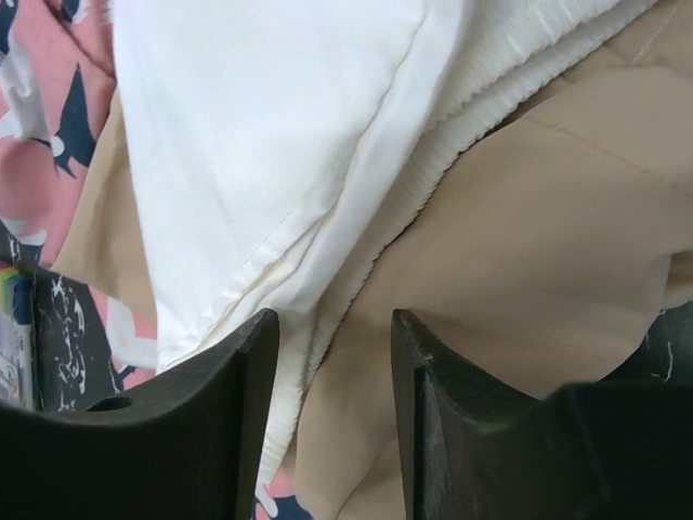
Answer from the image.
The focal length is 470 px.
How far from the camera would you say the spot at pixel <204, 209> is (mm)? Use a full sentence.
The spot at pixel <204, 209> appears at a camera distance of 163 millimetres.
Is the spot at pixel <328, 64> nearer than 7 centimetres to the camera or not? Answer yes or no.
no
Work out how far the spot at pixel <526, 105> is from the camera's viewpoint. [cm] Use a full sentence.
The z-distance from the camera to the spot at pixel <526, 105> is 13.2 centimetres.
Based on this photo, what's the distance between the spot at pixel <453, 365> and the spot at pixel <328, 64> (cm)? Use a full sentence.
Going straight from the spot at pixel <453, 365> to the spot at pixel <328, 64> covers 8.7 centimetres.
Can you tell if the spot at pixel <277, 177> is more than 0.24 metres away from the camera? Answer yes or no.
no
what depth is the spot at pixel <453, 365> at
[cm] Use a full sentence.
Relative to the camera, the spot at pixel <453, 365> sits at a depth of 9.4 centimetres.
